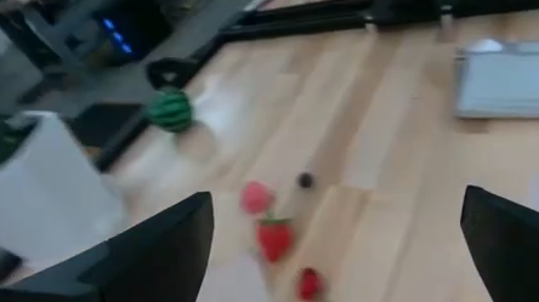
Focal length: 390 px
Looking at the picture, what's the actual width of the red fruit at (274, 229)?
Side to side, the width of the red fruit at (274, 229) is about 2.9 cm.
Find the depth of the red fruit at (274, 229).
The camera is separated from the red fruit at (274, 229) by 34.0 cm.
